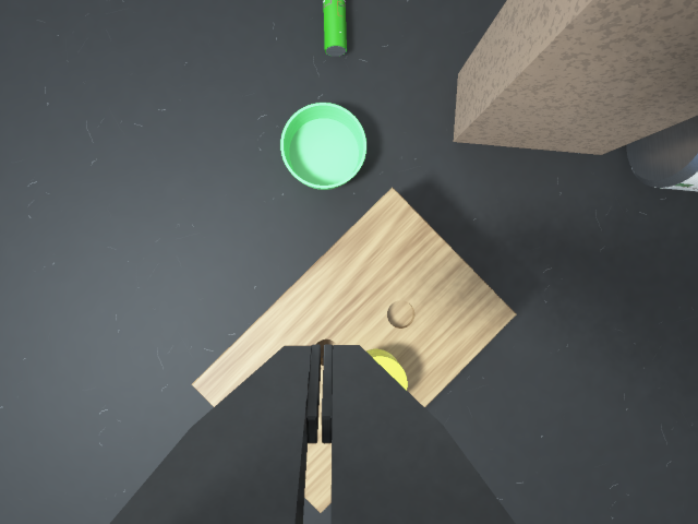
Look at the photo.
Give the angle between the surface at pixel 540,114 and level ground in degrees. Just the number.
90
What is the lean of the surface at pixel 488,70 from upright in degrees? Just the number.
0
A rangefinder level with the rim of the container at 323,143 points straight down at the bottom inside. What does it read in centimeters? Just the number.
1.6
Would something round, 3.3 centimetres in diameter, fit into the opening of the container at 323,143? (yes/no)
yes
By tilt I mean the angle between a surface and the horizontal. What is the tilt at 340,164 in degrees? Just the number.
0
